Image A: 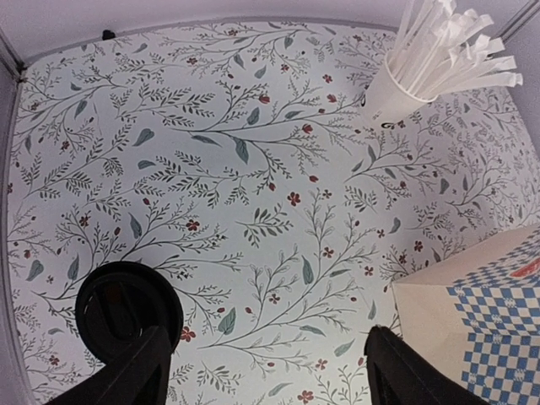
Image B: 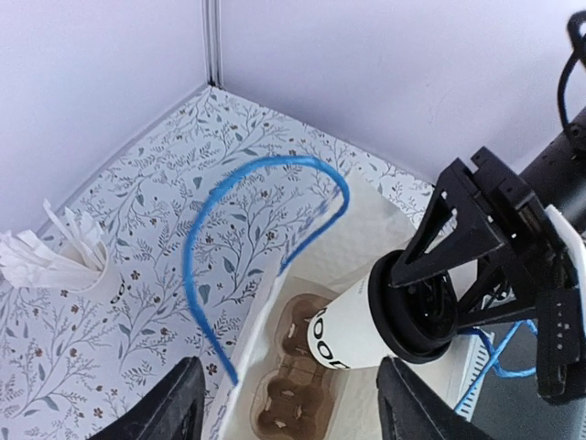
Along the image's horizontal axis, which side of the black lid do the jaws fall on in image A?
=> Right
